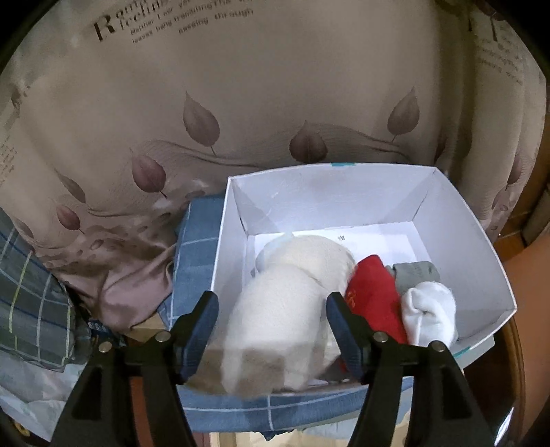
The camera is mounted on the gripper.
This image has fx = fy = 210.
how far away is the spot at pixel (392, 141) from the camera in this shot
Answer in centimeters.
27.7 cm
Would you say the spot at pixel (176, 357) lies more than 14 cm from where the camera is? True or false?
False
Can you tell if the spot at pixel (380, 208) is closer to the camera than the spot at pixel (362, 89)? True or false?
False
